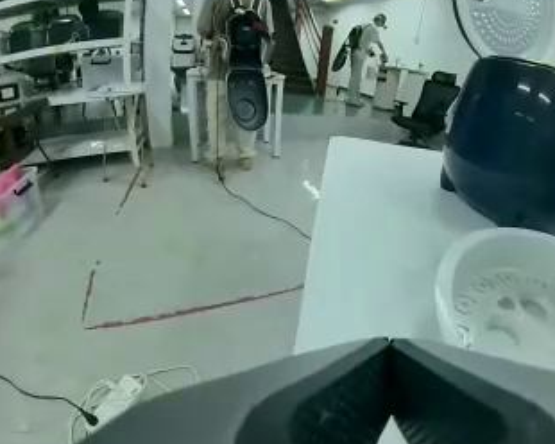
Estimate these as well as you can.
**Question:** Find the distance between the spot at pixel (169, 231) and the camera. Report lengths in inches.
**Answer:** 63.1

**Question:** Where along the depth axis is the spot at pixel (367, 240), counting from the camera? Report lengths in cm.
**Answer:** 26.3

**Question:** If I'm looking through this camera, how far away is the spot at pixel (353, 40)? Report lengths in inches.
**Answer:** 141.8

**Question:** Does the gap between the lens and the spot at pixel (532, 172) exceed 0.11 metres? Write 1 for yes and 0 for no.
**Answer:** 1

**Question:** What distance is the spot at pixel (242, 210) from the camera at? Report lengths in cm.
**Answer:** 179.1

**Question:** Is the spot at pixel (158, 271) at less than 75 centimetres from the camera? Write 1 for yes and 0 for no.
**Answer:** 0

